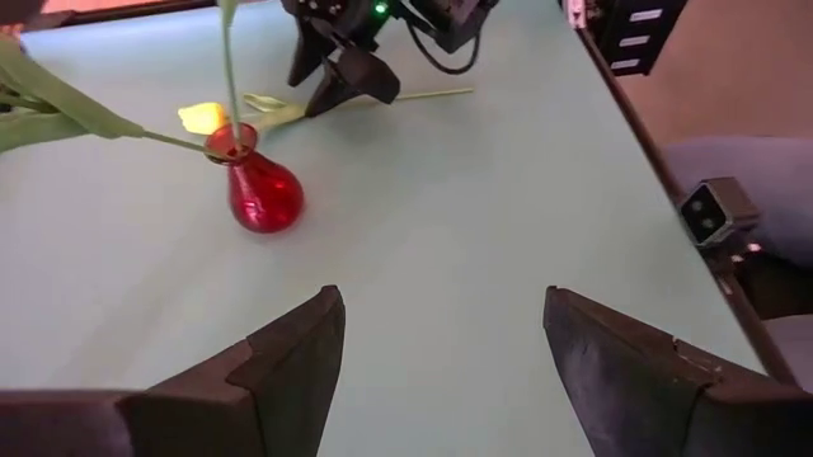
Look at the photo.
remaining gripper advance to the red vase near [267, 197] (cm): 25.9
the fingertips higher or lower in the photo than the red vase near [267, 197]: lower
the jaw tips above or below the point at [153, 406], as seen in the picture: above
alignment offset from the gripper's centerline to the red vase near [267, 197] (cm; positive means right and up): (-13.9, -4.1)
